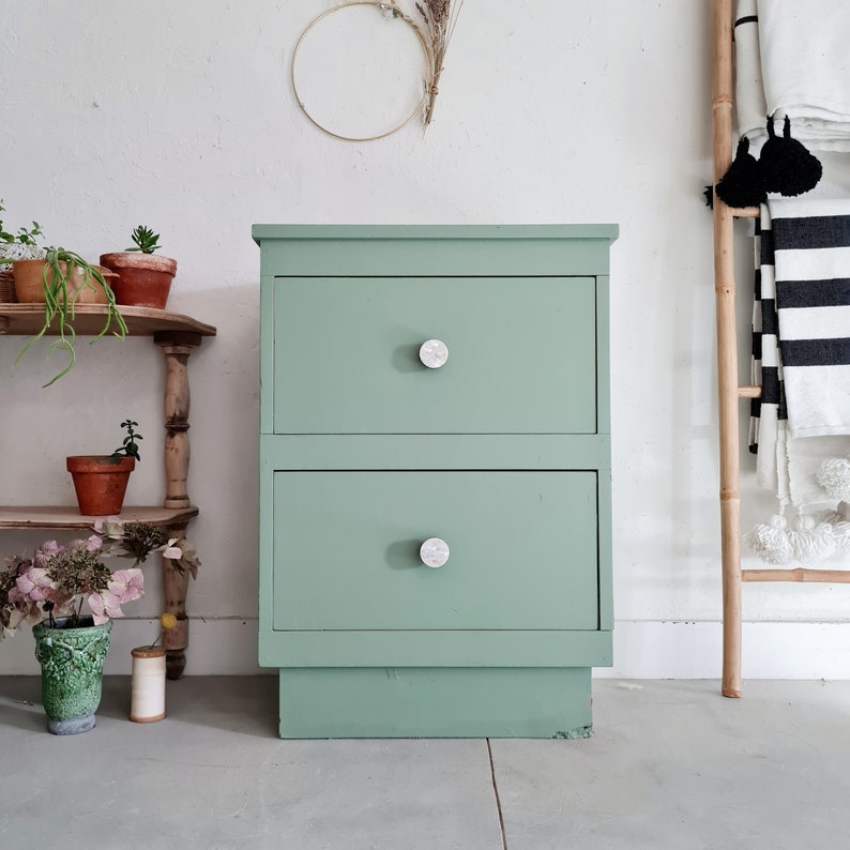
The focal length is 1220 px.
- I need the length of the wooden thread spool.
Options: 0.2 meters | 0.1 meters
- 0.1 meters
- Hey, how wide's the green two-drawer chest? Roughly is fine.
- 0.4 meters.
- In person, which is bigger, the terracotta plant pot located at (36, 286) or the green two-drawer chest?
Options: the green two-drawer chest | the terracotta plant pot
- the green two-drawer chest
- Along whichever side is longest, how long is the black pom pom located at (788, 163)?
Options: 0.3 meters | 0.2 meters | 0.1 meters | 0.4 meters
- 0.1 meters
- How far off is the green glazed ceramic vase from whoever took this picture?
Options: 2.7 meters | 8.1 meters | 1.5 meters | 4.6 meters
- 1.5 meters
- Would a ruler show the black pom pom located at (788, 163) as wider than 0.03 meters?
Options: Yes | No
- Yes
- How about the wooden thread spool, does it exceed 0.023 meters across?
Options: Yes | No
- Yes
